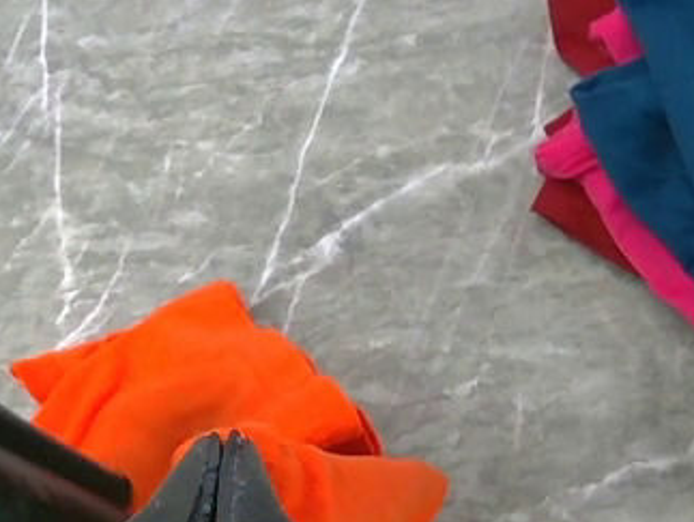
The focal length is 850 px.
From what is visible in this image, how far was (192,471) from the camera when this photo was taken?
12.2cm

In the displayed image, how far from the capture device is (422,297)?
437 mm

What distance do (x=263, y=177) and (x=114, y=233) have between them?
87mm

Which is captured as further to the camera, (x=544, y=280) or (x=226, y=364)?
(x=544, y=280)

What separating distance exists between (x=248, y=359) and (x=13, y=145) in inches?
9.52

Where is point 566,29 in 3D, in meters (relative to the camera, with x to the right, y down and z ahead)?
(0.120, -0.128, 0.502)

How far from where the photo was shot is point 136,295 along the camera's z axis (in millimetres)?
440

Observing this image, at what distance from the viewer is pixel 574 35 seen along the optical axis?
1.627 ft

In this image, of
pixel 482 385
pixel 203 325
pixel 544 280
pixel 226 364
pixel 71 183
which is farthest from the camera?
pixel 71 183

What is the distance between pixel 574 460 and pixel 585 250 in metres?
0.111

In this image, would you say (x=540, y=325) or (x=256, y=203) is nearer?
(x=540, y=325)

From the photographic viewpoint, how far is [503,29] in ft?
1.700

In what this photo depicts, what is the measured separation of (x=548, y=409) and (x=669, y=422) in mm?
55

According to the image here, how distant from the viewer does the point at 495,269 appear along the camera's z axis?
44.4cm

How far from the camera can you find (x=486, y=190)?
46.6 cm

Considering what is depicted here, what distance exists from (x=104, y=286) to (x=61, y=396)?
3.06 inches

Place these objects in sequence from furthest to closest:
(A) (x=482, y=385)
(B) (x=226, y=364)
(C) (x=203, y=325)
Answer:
1. (A) (x=482, y=385)
2. (C) (x=203, y=325)
3. (B) (x=226, y=364)

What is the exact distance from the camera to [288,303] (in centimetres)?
43.6

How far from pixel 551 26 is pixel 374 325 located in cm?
21.4

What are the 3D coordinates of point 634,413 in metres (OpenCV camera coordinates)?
(0.134, 0.072, 0.407)

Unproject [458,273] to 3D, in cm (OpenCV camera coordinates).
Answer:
(5.6, 0.7, 44.3)

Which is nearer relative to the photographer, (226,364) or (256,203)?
(226,364)

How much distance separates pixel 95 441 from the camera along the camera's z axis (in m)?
0.349
